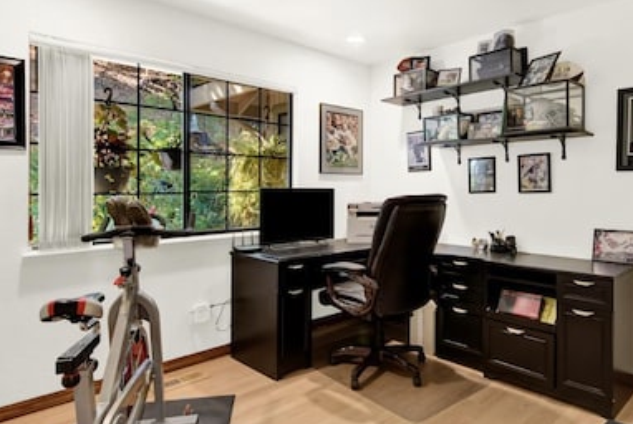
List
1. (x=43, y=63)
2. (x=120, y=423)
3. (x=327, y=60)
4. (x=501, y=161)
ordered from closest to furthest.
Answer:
(x=120, y=423) < (x=43, y=63) < (x=501, y=161) < (x=327, y=60)

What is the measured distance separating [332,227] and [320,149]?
2.53 ft

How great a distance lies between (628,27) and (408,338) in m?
2.63

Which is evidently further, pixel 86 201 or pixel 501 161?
pixel 501 161

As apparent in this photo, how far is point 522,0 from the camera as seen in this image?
9.34 feet

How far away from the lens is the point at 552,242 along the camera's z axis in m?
3.17

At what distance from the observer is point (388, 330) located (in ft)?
12.9

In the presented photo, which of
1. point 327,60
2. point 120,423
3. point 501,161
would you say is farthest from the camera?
point 327,60

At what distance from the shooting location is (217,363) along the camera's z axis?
3.42 m

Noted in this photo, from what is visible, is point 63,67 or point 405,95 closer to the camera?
point 63,67

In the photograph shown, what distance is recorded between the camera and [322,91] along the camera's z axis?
4100 mm

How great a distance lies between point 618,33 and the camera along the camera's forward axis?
2756 mm

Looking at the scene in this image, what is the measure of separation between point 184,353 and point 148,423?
0.83 m

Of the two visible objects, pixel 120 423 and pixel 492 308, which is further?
pixel 492 308

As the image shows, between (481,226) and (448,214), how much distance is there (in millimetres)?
329

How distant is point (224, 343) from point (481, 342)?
188 centimetres

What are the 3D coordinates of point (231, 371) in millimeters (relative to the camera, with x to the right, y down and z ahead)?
(-569, 1093, 3270)

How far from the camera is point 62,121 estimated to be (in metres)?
2.77

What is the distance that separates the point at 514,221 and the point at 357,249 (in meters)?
1.23

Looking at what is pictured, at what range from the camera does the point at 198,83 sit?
3.44 meters

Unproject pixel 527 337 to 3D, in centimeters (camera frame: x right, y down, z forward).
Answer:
(133, 78, 278)

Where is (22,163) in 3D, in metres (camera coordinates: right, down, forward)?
(-1.62, -0.28, 2.69)

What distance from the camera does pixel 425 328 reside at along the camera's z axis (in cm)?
345
